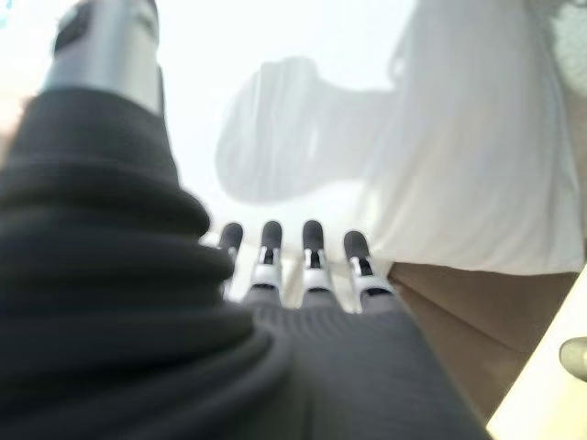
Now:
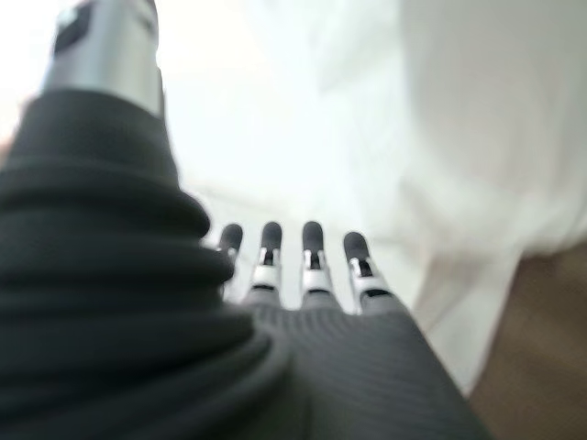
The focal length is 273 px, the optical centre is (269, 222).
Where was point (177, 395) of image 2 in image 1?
on the gripper
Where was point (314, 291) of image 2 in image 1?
on the gripper
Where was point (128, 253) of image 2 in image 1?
on the gripper
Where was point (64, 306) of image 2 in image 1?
on the gripper
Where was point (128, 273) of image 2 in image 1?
on the gripper
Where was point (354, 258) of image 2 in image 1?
on the gripper
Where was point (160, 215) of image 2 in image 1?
on the gripper
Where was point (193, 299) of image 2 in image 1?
on the gripper
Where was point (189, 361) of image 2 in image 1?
on the gripper
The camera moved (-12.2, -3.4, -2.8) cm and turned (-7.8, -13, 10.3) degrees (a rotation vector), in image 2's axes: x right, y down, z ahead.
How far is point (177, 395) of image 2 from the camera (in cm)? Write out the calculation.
Same point in image 1: it moves with the camera, so can't triangulate
Depth by eye ≈ 5.0 cm
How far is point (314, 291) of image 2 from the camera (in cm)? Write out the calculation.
Same point in image 1: it moves with the camera, so can't triangulate
Depth by eye ≈ 11.6 cm
